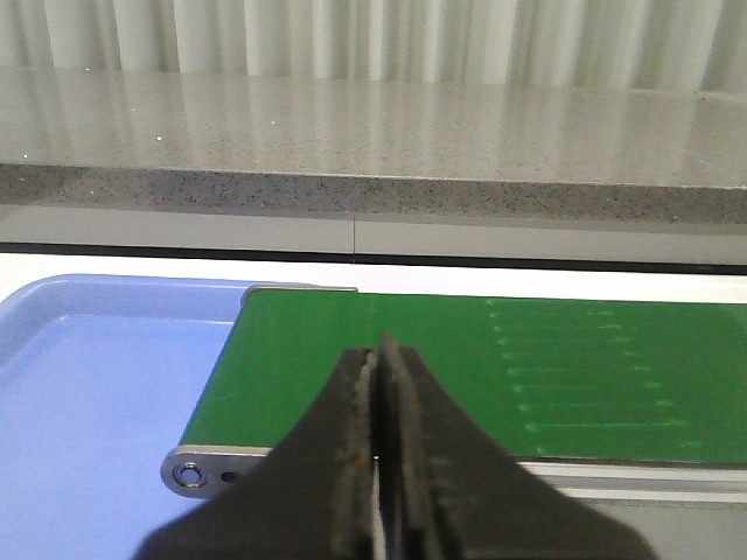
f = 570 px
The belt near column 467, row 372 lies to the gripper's right.
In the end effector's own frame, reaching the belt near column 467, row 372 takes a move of 5.5 cm right, 10.1 cm down and 17.9 cm forward.
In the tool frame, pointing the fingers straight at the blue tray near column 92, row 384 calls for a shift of 19.0 cm left and 15.0 cm down.
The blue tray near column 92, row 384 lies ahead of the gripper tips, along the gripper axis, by 24.9 cm.
